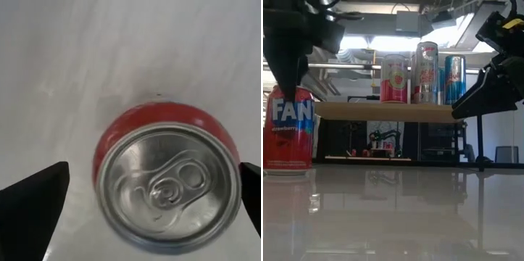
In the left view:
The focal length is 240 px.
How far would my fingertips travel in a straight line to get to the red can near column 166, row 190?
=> About 1.4cm.
